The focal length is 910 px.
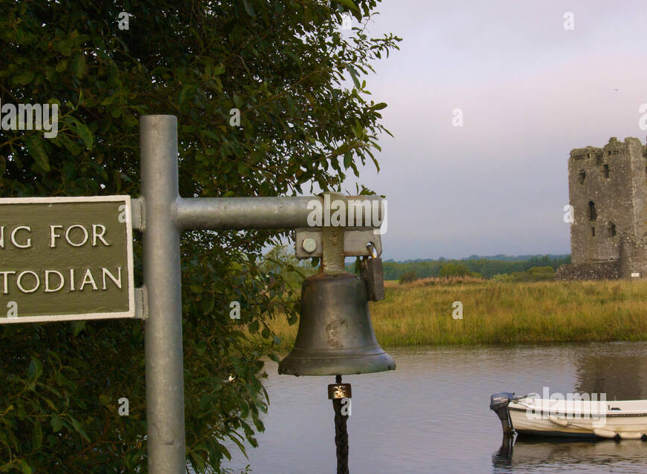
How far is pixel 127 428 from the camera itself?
5.23m

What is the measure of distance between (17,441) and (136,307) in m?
1.77

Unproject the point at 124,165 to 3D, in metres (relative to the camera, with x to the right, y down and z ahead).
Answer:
(-1.29, -0.46, 5.91)

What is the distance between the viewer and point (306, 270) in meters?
6.72

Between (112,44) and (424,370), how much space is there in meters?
24.1

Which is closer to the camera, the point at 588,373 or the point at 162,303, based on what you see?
the point at 162,303

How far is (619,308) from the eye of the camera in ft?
120

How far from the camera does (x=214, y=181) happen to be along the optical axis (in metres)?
5.17

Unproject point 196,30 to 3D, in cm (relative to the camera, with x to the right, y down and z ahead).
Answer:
(-85, -138, 615)

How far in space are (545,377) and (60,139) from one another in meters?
24.6

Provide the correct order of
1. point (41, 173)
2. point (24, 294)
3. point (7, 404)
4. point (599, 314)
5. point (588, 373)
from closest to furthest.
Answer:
point (24, 294)
point (7, 404)
point (41, 173)
point (588, 373)
point (599, 314)

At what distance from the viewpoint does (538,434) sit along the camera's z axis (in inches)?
826

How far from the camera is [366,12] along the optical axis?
7210 millimetres

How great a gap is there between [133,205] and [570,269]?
6128 centimetres

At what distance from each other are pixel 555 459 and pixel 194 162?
16.3m

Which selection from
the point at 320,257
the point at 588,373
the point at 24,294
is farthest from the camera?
the point at 588,373

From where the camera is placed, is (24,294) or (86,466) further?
(86,466)

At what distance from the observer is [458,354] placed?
32.1 m

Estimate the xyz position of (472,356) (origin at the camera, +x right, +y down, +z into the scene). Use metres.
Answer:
(5.25, 4.21, 31.88)

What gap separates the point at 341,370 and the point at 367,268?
43 cm

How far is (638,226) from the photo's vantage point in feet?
195

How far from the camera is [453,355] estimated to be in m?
31.9
